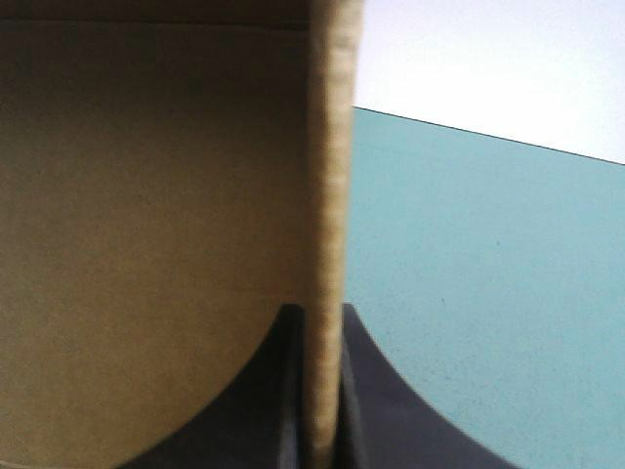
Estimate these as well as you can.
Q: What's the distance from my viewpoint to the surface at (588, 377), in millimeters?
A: 419 millimeters
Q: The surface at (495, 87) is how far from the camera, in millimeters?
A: 574 millimeters
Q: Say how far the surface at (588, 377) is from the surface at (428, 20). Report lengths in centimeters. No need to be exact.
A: 41 centimeters
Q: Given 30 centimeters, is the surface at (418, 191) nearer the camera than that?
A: no
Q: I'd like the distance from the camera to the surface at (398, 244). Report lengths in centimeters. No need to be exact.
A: 48 centimeters
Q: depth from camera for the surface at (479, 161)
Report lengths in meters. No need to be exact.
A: 0.54 meters
